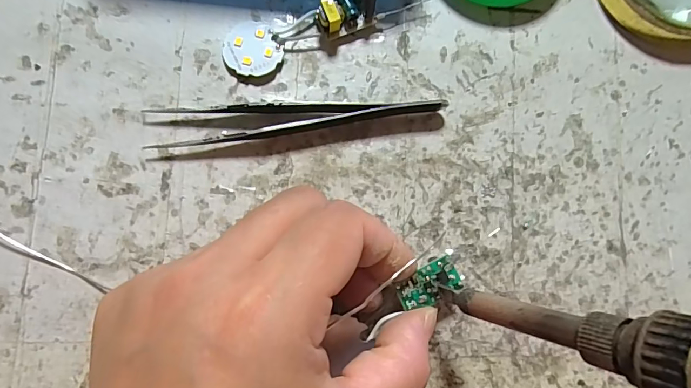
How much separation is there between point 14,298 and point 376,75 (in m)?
0.158

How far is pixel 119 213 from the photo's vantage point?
6.22 inches

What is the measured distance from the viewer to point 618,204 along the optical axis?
179mm

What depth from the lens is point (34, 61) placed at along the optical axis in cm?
16.3

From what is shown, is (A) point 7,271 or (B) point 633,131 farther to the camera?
(B) point 633,131

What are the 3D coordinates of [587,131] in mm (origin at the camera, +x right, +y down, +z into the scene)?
(103, -26, 183)

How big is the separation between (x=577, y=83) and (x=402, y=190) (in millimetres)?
92

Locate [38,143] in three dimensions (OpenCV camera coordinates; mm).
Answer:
(-115, -19, 159)

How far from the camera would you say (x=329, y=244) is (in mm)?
115

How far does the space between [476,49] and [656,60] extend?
0.272 ft

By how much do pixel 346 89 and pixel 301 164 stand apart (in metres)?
0.037

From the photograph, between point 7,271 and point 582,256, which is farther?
point 582,256

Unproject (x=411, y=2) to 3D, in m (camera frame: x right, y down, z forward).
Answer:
(0.028, -0.081, 0.183)

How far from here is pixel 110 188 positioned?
159 millimetres

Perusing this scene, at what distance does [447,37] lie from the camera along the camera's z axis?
0.182 meters

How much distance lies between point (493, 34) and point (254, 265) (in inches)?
5.69

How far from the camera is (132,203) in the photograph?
0.159 m

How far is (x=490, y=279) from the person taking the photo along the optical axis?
16.9cm

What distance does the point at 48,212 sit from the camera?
0.156 m

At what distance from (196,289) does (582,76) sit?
0.178 metres

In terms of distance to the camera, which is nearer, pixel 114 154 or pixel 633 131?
pixel 114 154
